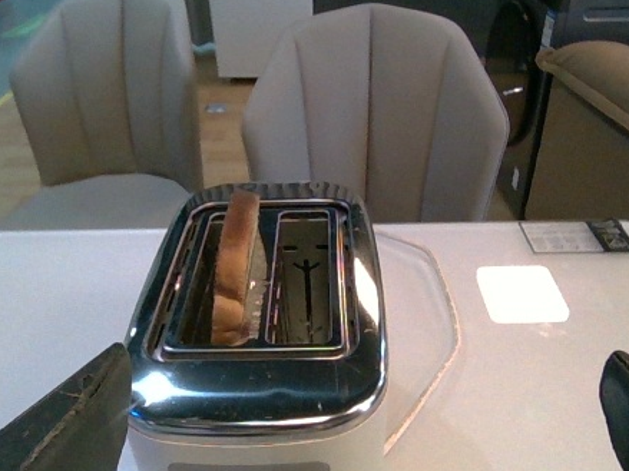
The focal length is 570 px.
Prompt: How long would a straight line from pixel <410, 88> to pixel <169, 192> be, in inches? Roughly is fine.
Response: 26 inches

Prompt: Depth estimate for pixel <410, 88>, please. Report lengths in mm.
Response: 1095 millimetres

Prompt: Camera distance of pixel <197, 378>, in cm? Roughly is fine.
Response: 30 centimetres

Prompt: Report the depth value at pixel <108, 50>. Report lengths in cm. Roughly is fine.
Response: 138 centimetres

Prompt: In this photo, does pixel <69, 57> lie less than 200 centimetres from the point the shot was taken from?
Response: Yes

